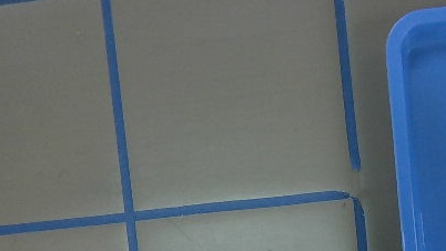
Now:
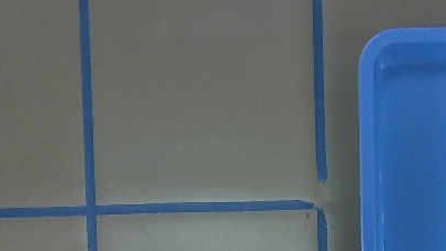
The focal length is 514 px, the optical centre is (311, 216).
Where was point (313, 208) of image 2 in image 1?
[349, 197]
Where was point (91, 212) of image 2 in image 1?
[130, 218]
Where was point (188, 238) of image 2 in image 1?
[226, 236]
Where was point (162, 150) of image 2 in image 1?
[195, 151]
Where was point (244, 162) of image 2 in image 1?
[276, 157]
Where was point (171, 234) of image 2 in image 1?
[210, 234]
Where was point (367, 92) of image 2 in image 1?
[396, 76]
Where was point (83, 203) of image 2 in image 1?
[122, 210]
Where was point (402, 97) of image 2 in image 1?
[430, 78]
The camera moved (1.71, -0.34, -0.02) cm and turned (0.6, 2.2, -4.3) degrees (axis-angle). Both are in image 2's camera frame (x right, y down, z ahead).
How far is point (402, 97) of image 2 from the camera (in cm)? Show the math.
In image 1: (430, 78)
Lens distortion: small
With the camera's turn undone = (430, 78) rotated by (-0.6, -2.2, 4.3) degrees = (419, 93)
Disparity in x = 419 - 402 = 17 px
Pixels from centre = 419 - 311 = 108 px
Depth = (focal length × move right - pixels from centre × move ahead) / disparity = (514 × 1.71 - 108 × (-0.02)) / 17 = (878.94 - (-2.16)) / 17 = 881.1 / 17 = 51.8 cm
